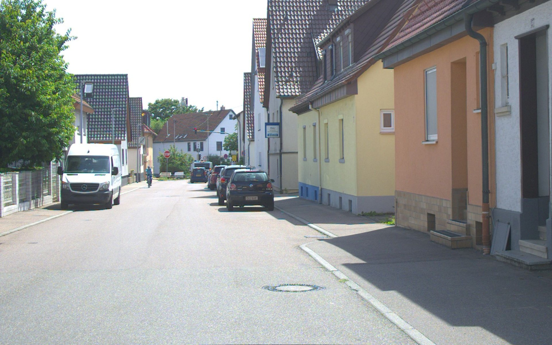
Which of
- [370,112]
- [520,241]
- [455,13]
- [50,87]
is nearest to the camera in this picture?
[520,241]

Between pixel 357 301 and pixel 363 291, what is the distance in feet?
2.84

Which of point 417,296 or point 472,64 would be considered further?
point 472,64

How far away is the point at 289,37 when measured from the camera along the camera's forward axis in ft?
175

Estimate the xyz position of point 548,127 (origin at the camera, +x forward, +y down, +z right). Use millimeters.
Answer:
(13960, -581, 3882)

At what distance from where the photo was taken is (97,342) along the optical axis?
28.3 ft

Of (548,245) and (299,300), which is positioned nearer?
(299,300)

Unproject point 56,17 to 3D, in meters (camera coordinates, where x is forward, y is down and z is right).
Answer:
(39.94, -6.10, -8.82)

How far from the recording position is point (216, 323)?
9.48 metres

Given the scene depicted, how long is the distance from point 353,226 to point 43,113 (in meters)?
16.5

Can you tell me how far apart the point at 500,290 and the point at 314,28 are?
4345 cm

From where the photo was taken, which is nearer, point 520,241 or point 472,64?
point 520,241

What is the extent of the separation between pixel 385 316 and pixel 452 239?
6.86 m

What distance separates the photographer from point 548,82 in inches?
551

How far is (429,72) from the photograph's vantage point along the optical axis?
64.8 ft

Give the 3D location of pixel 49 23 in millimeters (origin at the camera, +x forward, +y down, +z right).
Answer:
(38833, -5702, -8862)

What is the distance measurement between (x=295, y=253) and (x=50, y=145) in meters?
21.6

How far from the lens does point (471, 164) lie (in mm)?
17386

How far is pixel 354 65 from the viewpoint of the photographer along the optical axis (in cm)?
3393

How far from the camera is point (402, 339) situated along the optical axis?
881 cm

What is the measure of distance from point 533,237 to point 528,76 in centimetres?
226

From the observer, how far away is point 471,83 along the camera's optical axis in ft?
57.0

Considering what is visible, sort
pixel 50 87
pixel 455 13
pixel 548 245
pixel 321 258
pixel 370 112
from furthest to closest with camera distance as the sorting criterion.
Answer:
1. pixel 50 87
2. pixel 370 112
3. pixel 455 13
4. pixel 321 258
5. pixel 548 245
